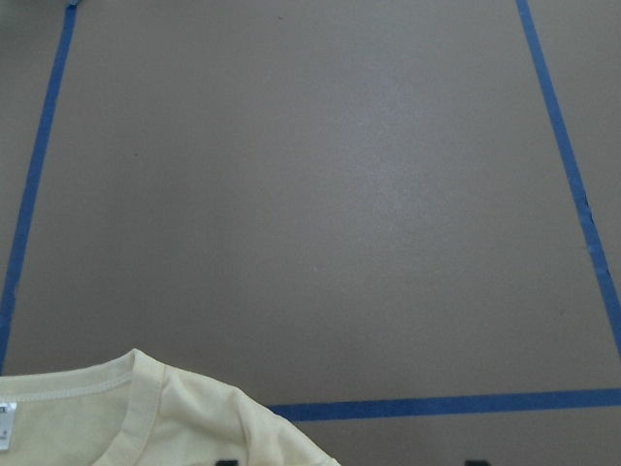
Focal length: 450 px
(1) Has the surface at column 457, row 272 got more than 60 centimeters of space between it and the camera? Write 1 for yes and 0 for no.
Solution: 0
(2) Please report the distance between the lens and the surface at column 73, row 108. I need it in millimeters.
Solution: 357
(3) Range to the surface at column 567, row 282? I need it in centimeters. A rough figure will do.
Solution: 30
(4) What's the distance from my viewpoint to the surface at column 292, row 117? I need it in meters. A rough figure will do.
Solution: 0.35
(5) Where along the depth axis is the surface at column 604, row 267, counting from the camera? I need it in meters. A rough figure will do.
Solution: 0.30
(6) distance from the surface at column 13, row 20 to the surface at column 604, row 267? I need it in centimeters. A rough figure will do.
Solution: 52
